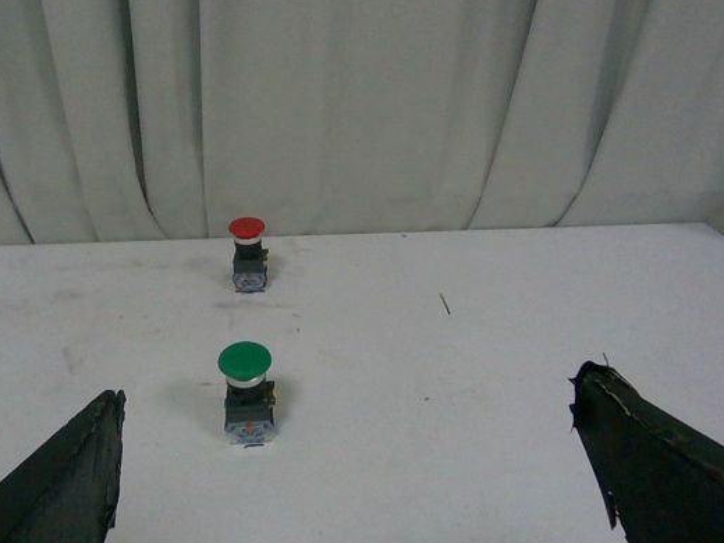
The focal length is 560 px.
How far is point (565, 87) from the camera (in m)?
0.588
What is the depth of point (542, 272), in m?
0.626
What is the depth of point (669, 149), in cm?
64.1
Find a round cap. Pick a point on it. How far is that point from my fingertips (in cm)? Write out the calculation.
Where the fingertips would meet: pixel (325, 393), depth ≈ 10.0 cm
Round cap: pixel (245, 362), depth ≈ 39.3 cm
Forward = object depth - fingertip depth = 39.3 - 10.0 = 29.3 cm
Right of the fingertips ≈ -3.4 cm
Down from the fingertips ≈ 4.4 cm
Distance = √(forward² + right² + down²) = √(29.3² + (-3.4)² + 4.4²) = 29.8 cm
